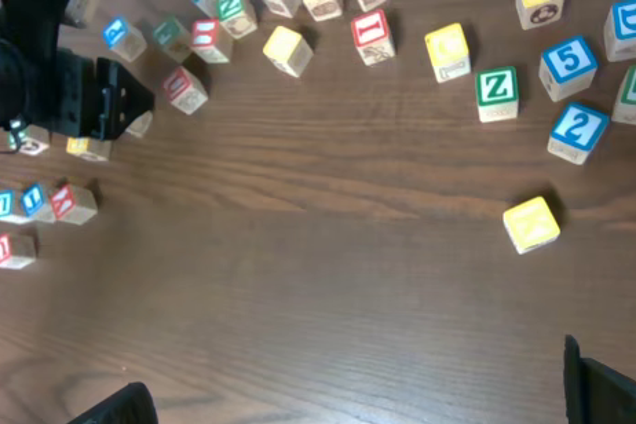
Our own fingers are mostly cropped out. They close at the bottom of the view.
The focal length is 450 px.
Question: Question for the scene: gripper goes 0.1 meters ahead in its facing direction — is the plain yellow cube at (530, 220) still beyond it?
Answer: yes

Question: Estimate the left/right move needed to align the gripper with the plain yellow cube at (530, 220). Use metres. A rough figure will do.
Answer: 0.13 meters to the right

